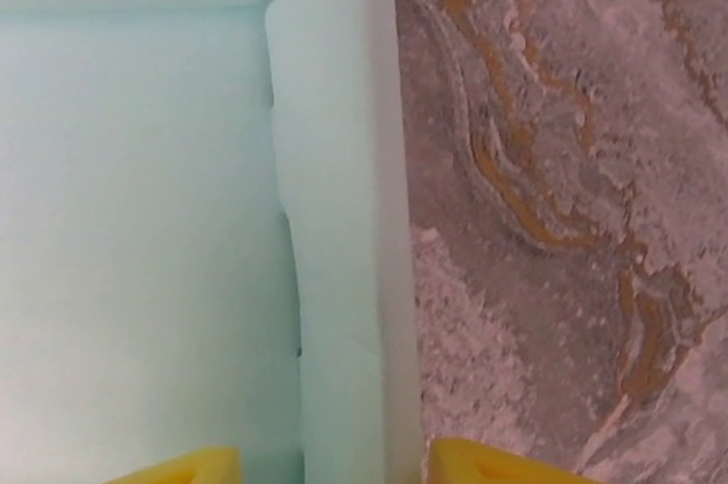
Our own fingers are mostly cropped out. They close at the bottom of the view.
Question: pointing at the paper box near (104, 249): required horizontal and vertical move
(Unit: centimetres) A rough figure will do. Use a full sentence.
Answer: To point right at the paper box near (104, 249), I need to shift 4 cm to the left and 2 cm up.

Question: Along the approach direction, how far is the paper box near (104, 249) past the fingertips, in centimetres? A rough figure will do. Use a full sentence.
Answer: The approach depth from the fingertips to the paper box near (104, 249) is about 3 cm.

